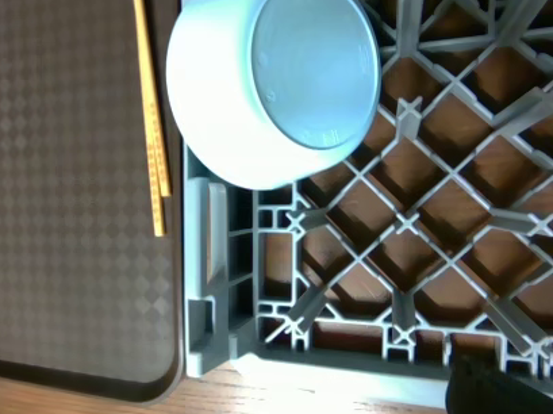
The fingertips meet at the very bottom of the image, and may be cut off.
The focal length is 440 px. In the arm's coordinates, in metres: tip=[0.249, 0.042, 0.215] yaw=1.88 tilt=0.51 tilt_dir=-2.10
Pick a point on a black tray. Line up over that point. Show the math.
Black tray: at (49, 282)
Where the gripper would land: (337, 270)
Gap right in the picture ≈ -0.255 m
Gap up in the picture ≈ -0.027 m
Picture right, in the arm's axes = (cos(yaw), sin(yaw)) = (cos(1.88), sin(1.88)) = (-0.304, 0.953)
Picture up, in the arm's axes = (-sin(yaw), cos(yaw)) = (-0.953, -0.304)
Move = gap right × picture right + gap up × picture up = -0.255 × (-0.304, 0.953) + (-0.027) × (-0.953, -0.304) = (0.103, -0.235) m
Target = tip + move = (0.249, 0.042) + (0.103, -0.235) = (0.352, -0.193) m
Length of the move = √(0.103² + (-0.235)²) = 0.257 m
Lined up before moving (within 0.02 m)? 0.257 ≥ 0.02, so no
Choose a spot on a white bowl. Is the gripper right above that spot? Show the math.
White bowl: at (272, 66)
Where the gripper would land: (337, 270)
Gap right in the picture ≈ -0.017 m
Gap up in the picture ≈ 0.103 m
Picture right, in the arm's axes = (cos(yaw), sin(yaw)) = (cos(1.88), sin(1.88)) = (-0.304, 0.953)
Picture up, in the arm's axes = (-sin(yaw), cos(yaw)) = (-0.953, -0.304)
Move = gap right × picture right + gap up × picture up = -0.017 × (-0.304, 0.953) + 0.103 × (-0.953, -0.304) = (-0.093, -0.048) m
Target = tip + move = (0.249, 0.042) + (-0.093, -0.048) = (0.156, -0.006) m
Length of the move = √((-0.093)² + (-0.048)²) = 0.105 m
Lined up (within 0.02 m)? 0.105 ≥ 0.02, so no
